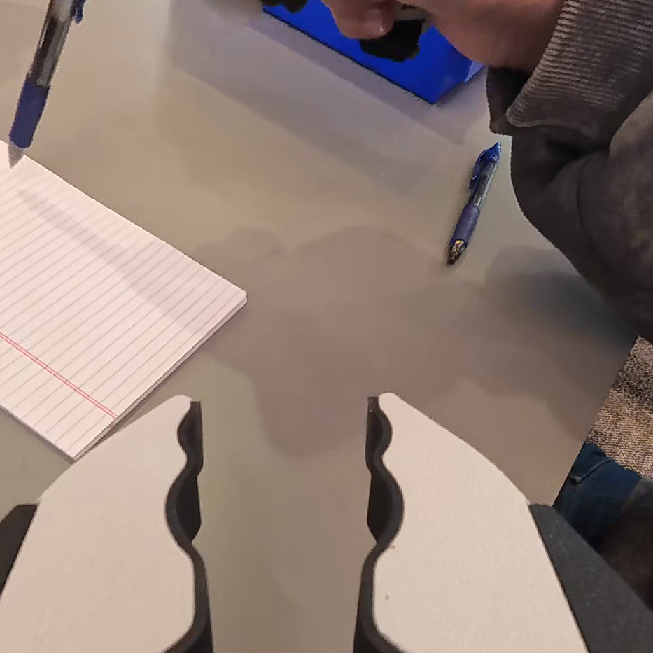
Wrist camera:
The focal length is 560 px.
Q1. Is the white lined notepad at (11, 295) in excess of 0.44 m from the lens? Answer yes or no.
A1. No.

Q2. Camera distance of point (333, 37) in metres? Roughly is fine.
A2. Approximately 0.51 m.

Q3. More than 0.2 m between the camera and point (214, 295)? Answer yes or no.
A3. Yes.

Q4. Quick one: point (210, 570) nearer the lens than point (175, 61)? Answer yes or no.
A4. Yes.

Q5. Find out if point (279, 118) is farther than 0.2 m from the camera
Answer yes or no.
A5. Yes.

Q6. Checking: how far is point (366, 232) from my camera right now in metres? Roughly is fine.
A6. Approximately 0.37 m.

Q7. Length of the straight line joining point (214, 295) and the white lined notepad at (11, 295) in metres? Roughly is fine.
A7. Approximately 0.10 m.

